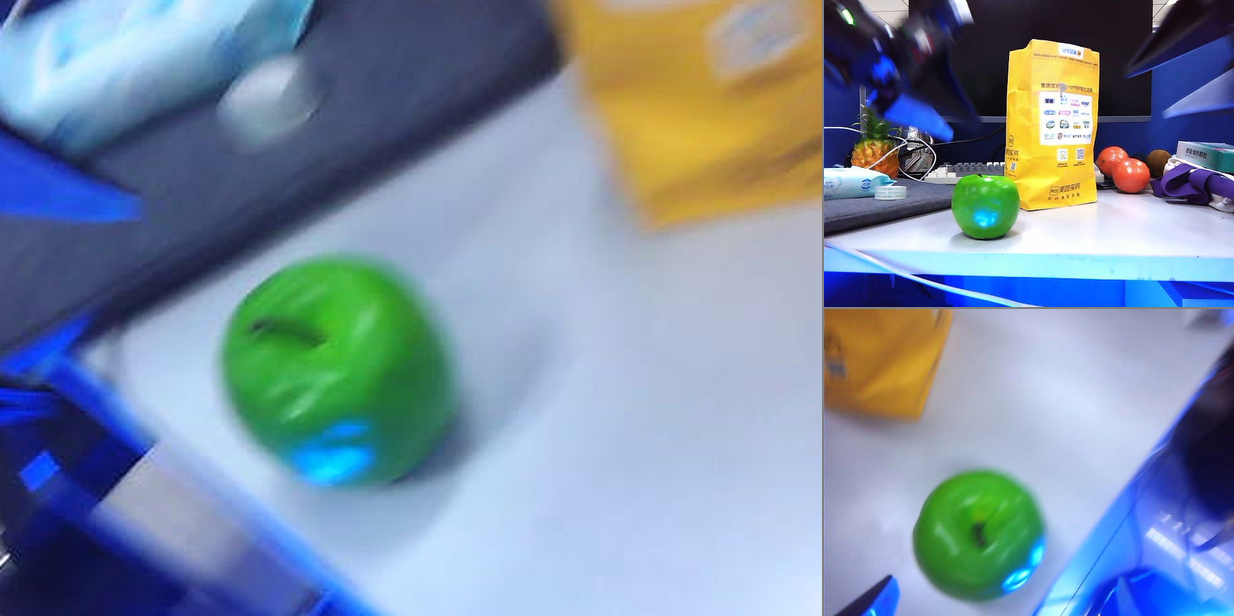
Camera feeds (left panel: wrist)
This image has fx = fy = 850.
Edge to edge, the apple at pixel x=338, y=371 spans 7 centimeters.
The distance separating the apple at pixel x=338, y=371 and the bag at pixel x=802, y=61 is roughly 17 centimeters.
